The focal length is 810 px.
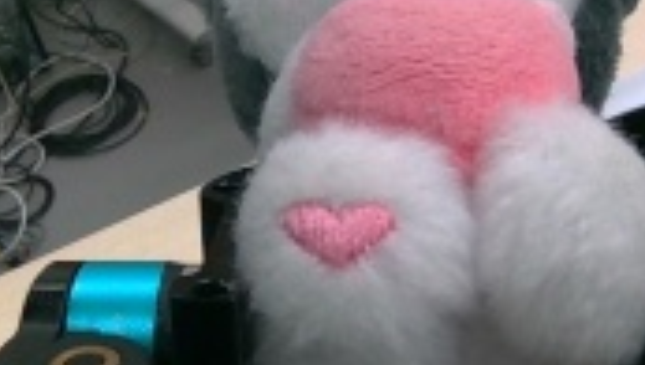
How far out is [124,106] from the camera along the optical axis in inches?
62.41

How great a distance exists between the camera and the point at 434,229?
0.075m

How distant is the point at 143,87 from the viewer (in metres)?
1.629

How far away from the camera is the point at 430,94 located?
8.0cm

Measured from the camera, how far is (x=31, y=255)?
1.337 meters

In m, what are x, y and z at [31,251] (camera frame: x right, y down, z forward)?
(-0.479, 0.114, 1.341)

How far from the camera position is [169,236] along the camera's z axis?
0.434m

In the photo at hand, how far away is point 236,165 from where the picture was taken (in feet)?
4.775

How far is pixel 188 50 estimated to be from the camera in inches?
66.95

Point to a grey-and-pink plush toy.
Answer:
(441, 210)

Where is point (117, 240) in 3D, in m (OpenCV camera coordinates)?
(-0.110, 0.031, 0.438)

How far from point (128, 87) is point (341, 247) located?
5.247 feet
